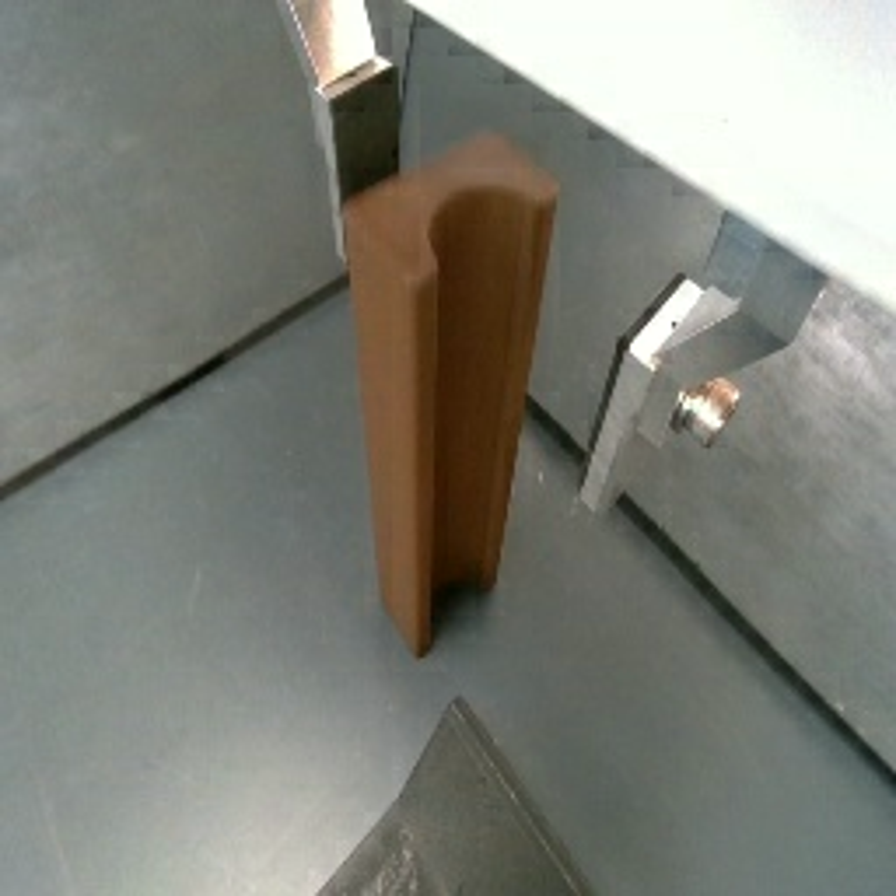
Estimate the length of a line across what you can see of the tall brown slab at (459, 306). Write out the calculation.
Actual size ≈ 14.8 cm
Edges: (445, 155), (485, 587)
Size in pixels = sqrt((485 - 445)^2 + (587 - 155)^2) = 434 px
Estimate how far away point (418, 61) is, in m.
0.356
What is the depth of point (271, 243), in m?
0.321
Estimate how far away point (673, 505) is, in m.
0.252
